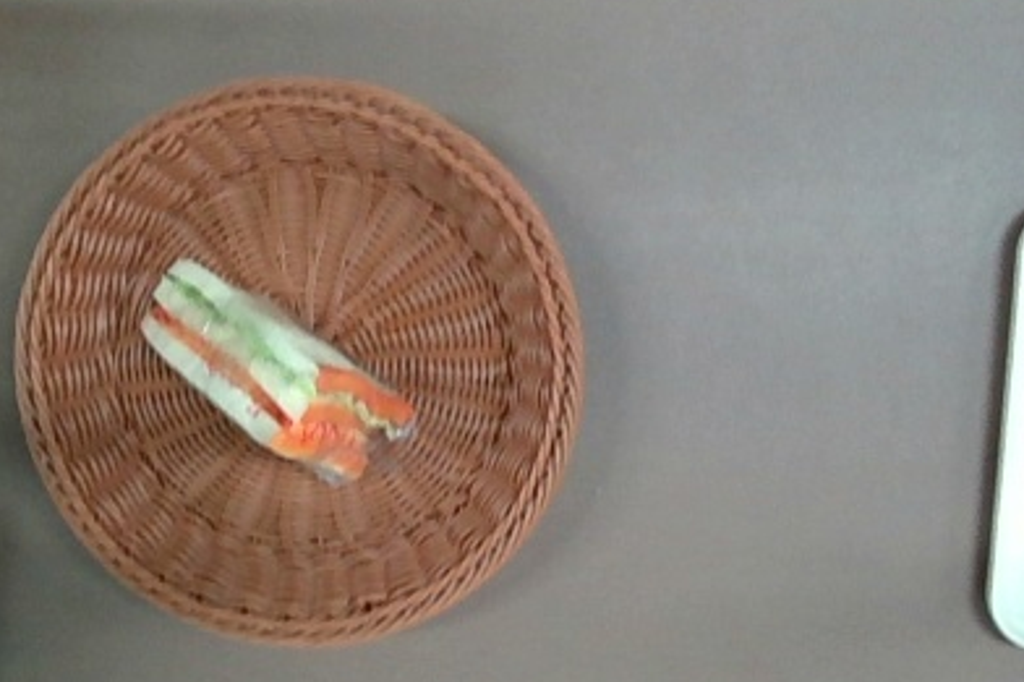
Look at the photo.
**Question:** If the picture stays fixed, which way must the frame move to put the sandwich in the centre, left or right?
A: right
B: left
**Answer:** B

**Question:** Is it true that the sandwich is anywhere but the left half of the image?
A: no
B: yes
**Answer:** A

